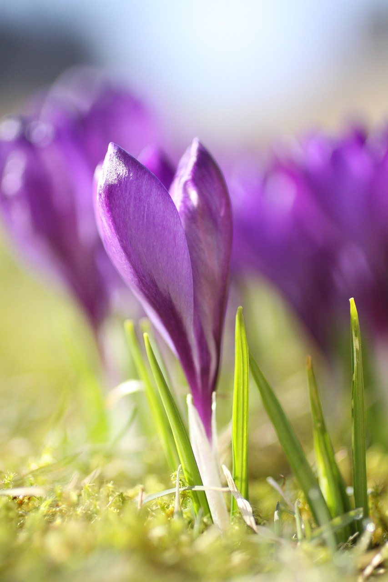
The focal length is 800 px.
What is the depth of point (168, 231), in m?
0.13
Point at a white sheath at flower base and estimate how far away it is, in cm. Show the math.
Pixel: (207, 466)
Opposite edges: (188, 395), (224, 530)
Span in pixels = √((224 − 188)² + (530 − 395)²) = 140 px
Physical span ≈ 2.4 cm
Depth = focal length × physical span ÷ span in pixels = 800 × 2.4 ÷ 140 = 13.7 cm
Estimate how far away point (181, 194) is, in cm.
13.5
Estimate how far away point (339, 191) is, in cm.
17.5
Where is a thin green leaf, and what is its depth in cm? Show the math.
Pixel: (357, 417)
Opposite edges: (352, 298), (360, 532)
Span in pixels = √((360 − 352)² + (532 − 298)²) = 234 px
Physical span ≈ 3.8 cm
Depth = focal length × physical span ÷ span in pixels = 800 × 3.8 ÷ 234 = 13.0 cm
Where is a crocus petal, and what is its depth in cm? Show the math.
Pixel: (205, 258)
Opposite edges: (195, 139), (207, 423)
Span in pixels = √((207 − 195)² + (423 − 139)²) = 284 px
Physical span ≈ 4.8 cm
Depth = focal length × physical span ÷ span in pixels = 800 × 4.8 ÷ 284 = 13.5 cm
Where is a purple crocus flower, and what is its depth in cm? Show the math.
Pixel: (173, 253)
Opposite edges: (117, 146), (208, 434)
Span in pixels = √((208 − 117)² + (434 − 146)²) = 302 px
Physical span ≈ 5.1 cm
Depth = focal length × physical span ÷ span in pixels = 800 × 5.1 ÷ 302 = 13.5 cm
